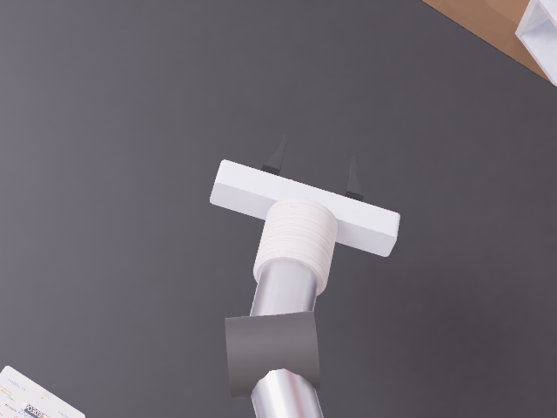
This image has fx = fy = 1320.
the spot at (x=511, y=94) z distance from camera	124.3 cm
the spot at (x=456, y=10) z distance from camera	201.4 cm
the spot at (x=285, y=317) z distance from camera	90.9 cm
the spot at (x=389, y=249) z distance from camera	101.4 cm
